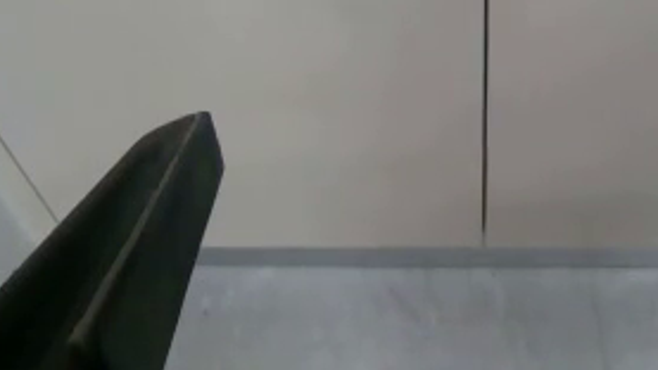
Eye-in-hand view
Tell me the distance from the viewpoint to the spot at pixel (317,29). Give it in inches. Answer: Maybe 22.4 in.
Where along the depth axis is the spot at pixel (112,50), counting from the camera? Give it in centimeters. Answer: 60.8 cm, roughly.
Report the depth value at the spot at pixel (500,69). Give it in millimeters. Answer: Its depth is about 579 mm.
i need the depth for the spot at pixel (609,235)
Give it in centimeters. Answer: 73.9 cm.
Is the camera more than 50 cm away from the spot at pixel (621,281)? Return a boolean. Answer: true
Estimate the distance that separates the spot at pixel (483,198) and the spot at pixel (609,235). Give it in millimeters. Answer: My estimate is 143 mm.
